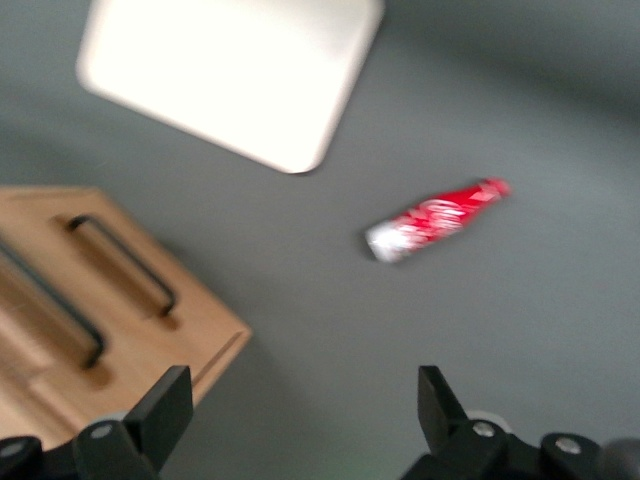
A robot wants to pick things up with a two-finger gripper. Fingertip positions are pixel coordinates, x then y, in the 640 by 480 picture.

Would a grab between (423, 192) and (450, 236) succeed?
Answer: Yes

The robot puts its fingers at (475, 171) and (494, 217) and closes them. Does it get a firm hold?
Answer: No

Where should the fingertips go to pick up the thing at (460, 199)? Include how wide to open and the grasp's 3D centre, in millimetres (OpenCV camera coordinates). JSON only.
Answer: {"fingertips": [[427, 192], [449, 234]], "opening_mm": 67, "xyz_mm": [161, -38, 544]}

